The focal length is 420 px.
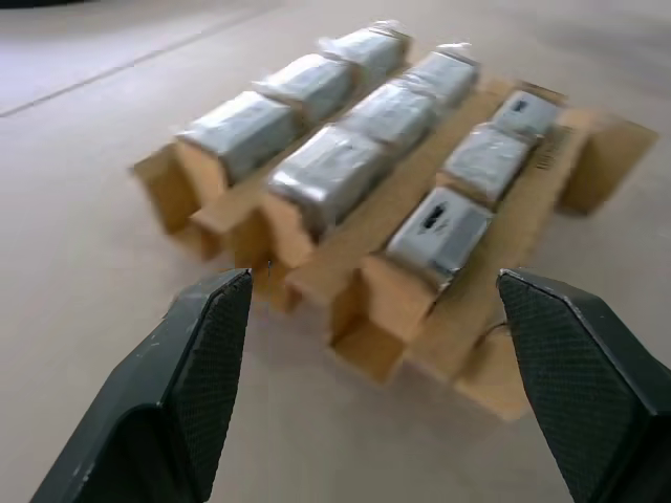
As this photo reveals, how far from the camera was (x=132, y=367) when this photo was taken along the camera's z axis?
64 millimetres

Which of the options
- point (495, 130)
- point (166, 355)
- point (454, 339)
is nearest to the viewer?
point (166, 355)

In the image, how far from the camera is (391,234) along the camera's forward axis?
0.146m

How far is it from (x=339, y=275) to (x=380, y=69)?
0.134 metres

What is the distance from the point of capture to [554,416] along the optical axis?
0.256 feet

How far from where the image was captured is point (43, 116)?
23.0 centimetres

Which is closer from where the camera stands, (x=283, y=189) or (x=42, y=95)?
(x=283, y=189)

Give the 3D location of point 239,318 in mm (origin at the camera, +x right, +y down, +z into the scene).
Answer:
(-22, 14, 94)

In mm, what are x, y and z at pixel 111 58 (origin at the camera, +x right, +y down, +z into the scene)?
(-153, -135, 276)

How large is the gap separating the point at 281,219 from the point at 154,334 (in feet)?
0.276

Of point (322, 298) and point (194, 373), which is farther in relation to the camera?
point (322, 298)

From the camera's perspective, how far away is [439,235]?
0.450 feet

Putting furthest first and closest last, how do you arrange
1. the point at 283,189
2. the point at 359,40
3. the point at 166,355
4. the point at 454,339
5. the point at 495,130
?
the point at 359,40 → the point at 495,130 → the point at 283,189 → the point at 454,339 → the point at 166,355

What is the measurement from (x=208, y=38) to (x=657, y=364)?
33.3 cm

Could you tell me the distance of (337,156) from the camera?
0.508 ft

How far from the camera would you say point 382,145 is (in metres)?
0.165

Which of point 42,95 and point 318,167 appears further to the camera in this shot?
point 42,95

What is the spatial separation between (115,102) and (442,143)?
0.640 feet

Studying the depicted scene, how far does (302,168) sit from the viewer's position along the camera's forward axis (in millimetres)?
149

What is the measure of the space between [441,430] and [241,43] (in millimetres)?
291

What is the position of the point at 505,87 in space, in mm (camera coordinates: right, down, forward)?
(92, -92, 221)

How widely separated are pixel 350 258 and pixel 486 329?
0.161ft

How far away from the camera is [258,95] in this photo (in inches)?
7.05
